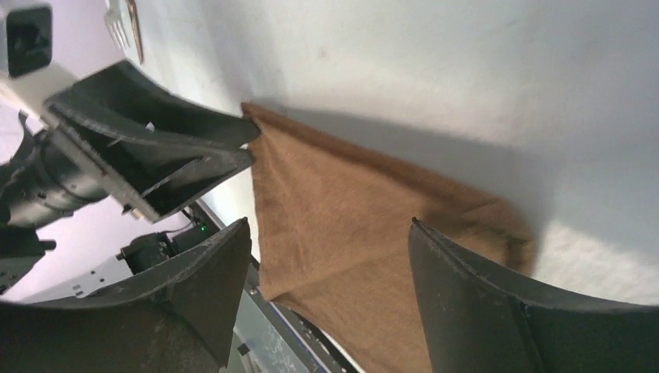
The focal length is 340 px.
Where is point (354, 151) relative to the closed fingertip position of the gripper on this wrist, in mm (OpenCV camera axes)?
(15, -38, 52)

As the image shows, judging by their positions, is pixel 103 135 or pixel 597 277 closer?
pixel 597 277

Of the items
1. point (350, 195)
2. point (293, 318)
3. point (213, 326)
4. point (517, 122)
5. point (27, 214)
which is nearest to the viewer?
point (213, 326)

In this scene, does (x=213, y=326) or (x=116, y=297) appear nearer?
(x=116, y=297)

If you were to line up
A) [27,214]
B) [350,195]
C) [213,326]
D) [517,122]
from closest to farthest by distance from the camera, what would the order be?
[213,326], [517,122], [350,195], [27,214]

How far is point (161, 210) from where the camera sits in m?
0.241

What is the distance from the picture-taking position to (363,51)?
0.168 m

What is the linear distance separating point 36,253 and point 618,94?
387 mm

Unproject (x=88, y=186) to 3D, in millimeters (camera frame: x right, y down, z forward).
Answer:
(-181, -1, 246)

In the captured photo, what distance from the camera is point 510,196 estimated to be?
139 millimetres

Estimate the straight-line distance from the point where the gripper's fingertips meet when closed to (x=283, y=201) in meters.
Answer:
0.159

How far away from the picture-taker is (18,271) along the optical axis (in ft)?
0.908

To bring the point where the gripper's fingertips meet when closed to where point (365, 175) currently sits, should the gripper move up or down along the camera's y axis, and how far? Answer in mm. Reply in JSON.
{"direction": "up", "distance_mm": 23}

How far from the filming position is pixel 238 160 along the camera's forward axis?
9.57 inches

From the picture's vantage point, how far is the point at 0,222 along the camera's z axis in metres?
0.251

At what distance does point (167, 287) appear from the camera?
0.251 ft

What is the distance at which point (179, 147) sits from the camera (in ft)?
0.747

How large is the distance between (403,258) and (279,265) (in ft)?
0.551

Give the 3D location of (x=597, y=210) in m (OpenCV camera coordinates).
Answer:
(0.093, 0.008, 0.116)

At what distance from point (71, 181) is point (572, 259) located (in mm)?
308

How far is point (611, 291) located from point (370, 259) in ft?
0.428

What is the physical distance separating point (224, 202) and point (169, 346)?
42.4 cm

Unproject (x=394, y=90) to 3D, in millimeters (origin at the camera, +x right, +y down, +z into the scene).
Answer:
(30, -47, 163)

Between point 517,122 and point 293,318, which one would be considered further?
point 293,318

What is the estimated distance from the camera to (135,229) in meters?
0.843

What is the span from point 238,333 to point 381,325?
0.772 meters

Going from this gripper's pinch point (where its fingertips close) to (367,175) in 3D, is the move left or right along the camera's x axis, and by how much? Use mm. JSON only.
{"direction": "right", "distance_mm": 21}
